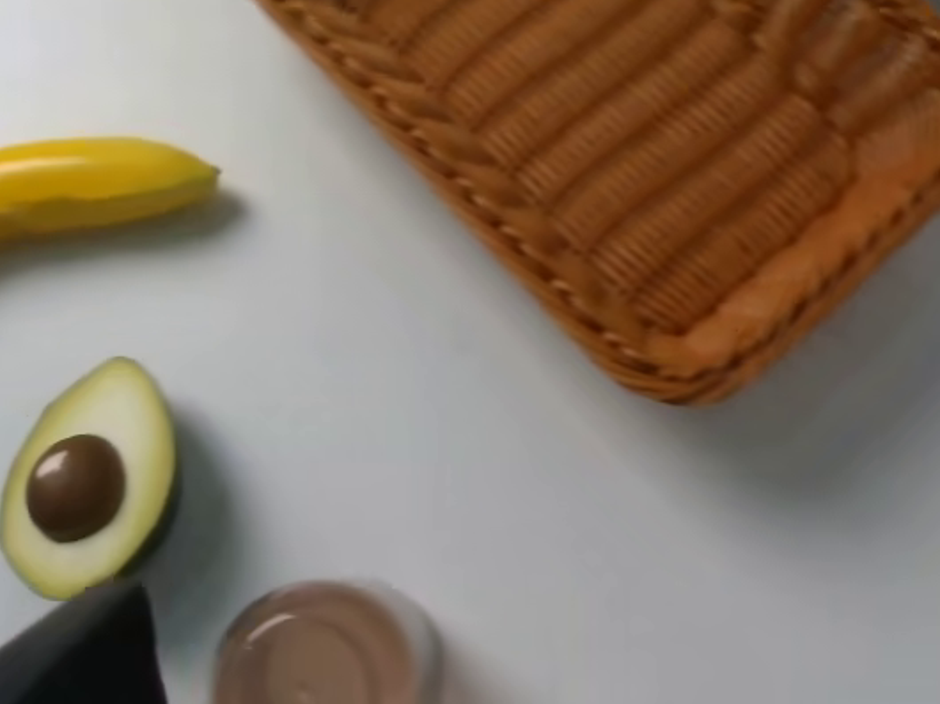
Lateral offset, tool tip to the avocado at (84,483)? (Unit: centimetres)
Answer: left 16 cm
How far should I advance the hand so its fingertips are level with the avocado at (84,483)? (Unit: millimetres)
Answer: 245 mm
